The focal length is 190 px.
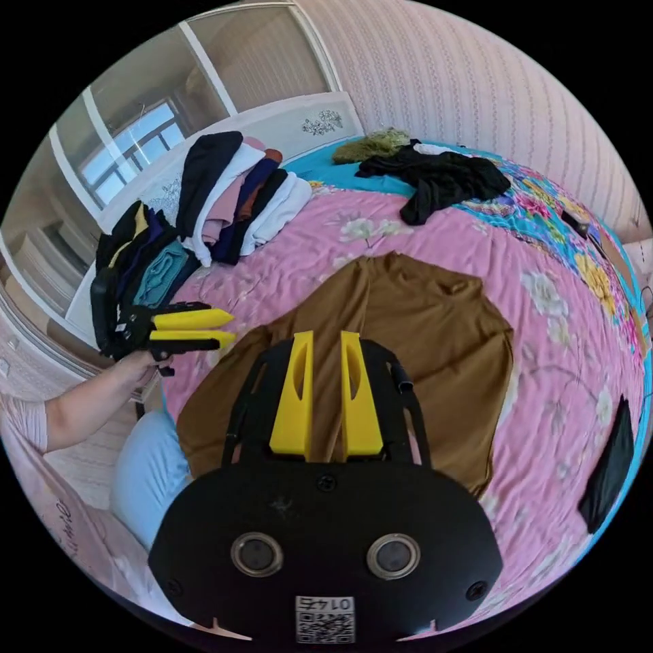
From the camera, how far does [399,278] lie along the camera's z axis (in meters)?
0.304

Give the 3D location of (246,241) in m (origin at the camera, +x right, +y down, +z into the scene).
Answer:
(-0.212, -0.241, 0.443)

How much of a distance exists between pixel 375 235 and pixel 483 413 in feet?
1.227

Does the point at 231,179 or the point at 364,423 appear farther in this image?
the point at 231,179

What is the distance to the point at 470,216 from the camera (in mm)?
336

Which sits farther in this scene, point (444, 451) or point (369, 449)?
point (444, 451)

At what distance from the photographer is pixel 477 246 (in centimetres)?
28.6

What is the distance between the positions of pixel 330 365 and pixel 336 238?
0.289m

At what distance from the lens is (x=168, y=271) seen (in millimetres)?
452

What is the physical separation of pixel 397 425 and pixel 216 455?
0.313 meters

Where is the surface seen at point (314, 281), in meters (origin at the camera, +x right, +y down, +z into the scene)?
(-0.024, -0.096, 0.353)

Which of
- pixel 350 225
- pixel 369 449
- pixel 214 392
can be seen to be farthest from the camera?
pixel 350 225

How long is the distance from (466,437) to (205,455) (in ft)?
1.269

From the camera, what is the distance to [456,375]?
211 millimetres

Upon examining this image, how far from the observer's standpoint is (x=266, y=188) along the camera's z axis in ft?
1.357

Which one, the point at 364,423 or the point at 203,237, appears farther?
the point at 203,237

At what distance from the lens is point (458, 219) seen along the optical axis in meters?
0.334

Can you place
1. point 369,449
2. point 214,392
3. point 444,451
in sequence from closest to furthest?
point 369,449, point 444,451, point 214,392

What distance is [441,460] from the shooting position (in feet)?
0.553

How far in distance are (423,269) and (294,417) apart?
32.2 centimetres

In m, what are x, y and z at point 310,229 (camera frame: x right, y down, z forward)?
(-0.042, -0.262, 0.442)

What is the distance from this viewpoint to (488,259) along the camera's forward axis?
0.873 feet

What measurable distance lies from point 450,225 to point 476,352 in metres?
0.297
